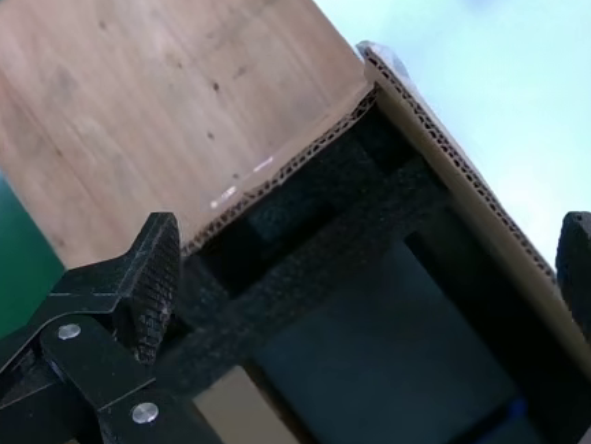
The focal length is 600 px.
The camera's distance to point (412, 430) comes out to 455 mm.
The range from the camera to point (298, 378) is 451 mm.
Point (412, 22) appears at a camera distance of 395 mm.
